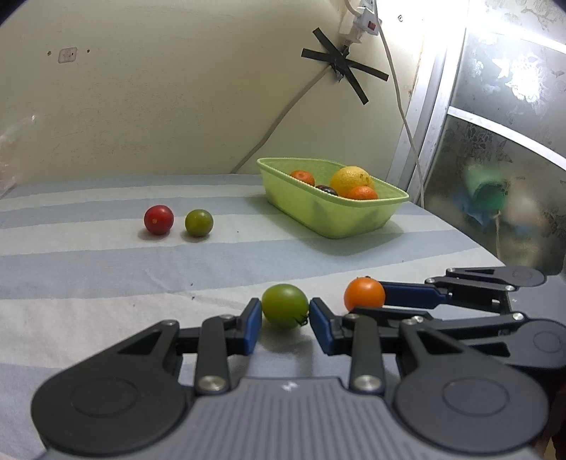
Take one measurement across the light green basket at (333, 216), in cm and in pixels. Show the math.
True size ≈ 18.2 cm
Edge pixels: (260, 171), (386, 221)
Size in the image = sqrt((386 - 260)^2 + (221 - 171)^2) = 136 px
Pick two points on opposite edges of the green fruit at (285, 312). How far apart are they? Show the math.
True size ≈ 2.8 cm
Edge pixels: (285, 284), (285, 328)
Size in the image = 328 - 284 = 44 px
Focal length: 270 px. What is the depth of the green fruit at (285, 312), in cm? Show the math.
Depth = focal length * true size / size in the image = 270 * 2.8 / 44 = 17.2 cm
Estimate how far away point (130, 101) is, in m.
0.33
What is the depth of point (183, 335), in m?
0.09
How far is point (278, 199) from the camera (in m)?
0.34
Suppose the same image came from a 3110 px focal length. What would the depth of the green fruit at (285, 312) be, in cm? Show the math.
Depth = focal length * true size / size in the image = 3110 * 2.8 / 44 = 197.9 cm
